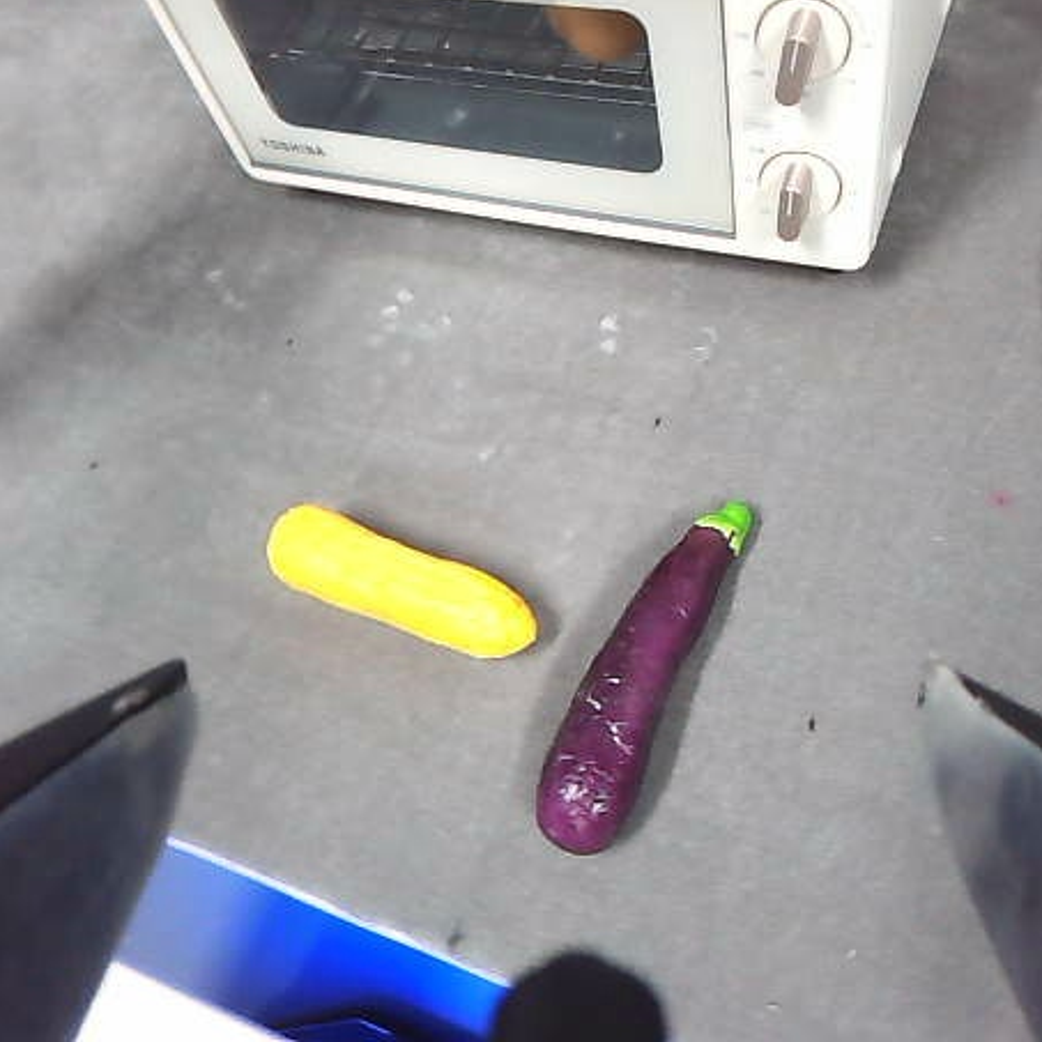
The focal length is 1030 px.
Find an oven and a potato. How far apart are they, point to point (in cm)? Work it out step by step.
Oven: pixel (866, 33), depth ≈ 38.7 cm
Potato: pixel (594, 33), depth ≈ 43.4 cm
Gap in the image plane ≈ 10.1 cm
Depth gap = 43.4 - 38.7 = 4.7 cm
Distance = √(gap in the image plane² + depth gap²) = √(10.1² + 4.7²) = 11.1 cm
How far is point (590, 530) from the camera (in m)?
0.48
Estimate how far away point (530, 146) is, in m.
0.51
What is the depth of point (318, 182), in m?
0.59
